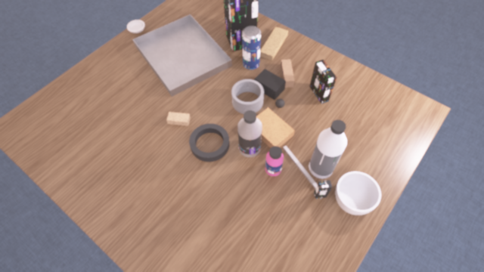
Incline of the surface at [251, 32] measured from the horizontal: 1 degree
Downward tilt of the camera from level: 58 degrees
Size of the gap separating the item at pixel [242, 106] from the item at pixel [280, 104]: 36mm
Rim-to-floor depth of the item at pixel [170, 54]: 26mm
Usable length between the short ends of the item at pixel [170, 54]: 258mm
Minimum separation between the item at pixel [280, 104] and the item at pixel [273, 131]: 29mm
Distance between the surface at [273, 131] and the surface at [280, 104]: 98mm
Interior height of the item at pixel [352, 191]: 40mm
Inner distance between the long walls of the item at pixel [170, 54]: 212mm
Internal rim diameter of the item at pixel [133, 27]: 51mm
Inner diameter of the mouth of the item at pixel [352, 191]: 93mm
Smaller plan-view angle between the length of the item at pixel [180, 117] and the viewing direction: 81 degrees
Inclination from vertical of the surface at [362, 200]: 90 degrees
